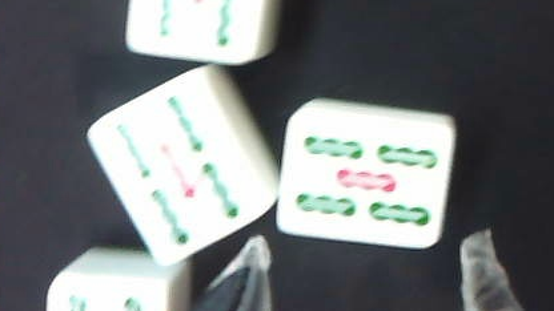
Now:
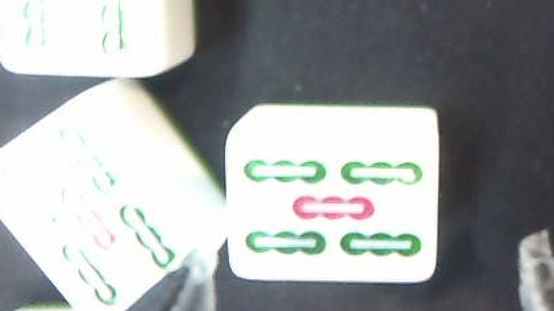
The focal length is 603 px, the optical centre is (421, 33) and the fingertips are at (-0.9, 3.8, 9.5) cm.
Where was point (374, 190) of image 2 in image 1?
[398, 170]
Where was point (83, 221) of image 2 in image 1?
[170, 174]
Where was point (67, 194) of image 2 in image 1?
[161, 151]
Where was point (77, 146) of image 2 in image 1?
[174, 114]
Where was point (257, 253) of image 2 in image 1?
[303, 211]
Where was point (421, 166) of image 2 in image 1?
[436, 155]
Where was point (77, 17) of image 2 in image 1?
[196, 16]
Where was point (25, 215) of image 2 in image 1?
[126, 164]
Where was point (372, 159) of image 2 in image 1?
[399, 145]
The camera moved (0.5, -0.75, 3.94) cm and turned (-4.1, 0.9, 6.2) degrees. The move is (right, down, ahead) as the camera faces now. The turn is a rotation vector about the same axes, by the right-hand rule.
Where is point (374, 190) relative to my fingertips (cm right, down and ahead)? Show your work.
Match in image 1: (398, 170)
Lens distortion: small
Without the rotation = (398, 170) rotated by (4.1, -0.9, -6.2) degrees = (401, 128)
Disparity in y = 128 - 190 = -62 px
Pixels from centre = 128 - 33 = 95 px
Depth = (focal length · move down - pixels from centre · move ahead) / disparity = (603 · (-0.75) - 95 · 3.94) / (-62) = (-452.25 - 374.3) / (-62) = -826.55 / (-62) = 13.3 cm
Right of the camera = (x - centre x) · depth / focal length = (374 - 421) · 13.3 / 603 = -1.0 cm
Down from the camera = (y - centre y) · depth / focal length = (190 - 33) · 13.3 / 603 = 3.5 cm
Offset = (right, down, depth) - fingertips = (-1.0, 3.5, 13.3) - (-0.9, 3.8, 9.5) = (-0.1, -0.3, 3.8) cm
If I closed now, would that point be between the fingertips? no
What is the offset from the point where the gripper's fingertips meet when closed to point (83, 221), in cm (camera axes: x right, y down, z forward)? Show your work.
Match in image 1: (170, 174)
Lens distortion: small
Without the rotation = (170, 174) rotated by (4.1, -0.9, -6.2) degrees = (177, 156)
Disparity in x = 177 - 83 = 94 px
Pixels from centre = 177 - 421 = -244 px
Depth = (focal length · move right - pixels from centre · move ahead) / disparity = (603 · 0.5 - (-244) · 3.94) / 94 = (301.5 - (-961.36)) / 94 = 1262.86 / 94 = 13.4 cm
Right of the camera = (x - centre x) · depth / focal length = (83 - 421) · 13.4 / 603 = -7.5 cm
Down from the camera = (y - centre y) · depth / focal length = (221 - 33) · 13.4 / 603 = 4.2 cm
Offset = (right, down, depth) - fingertips = (-7.5, 4.2, 13.4) - (-0.9, 3.8, 9.5) = (-6.6, 0.4, 3.9) cm
If I closed now, would that point be between the fingertips? no
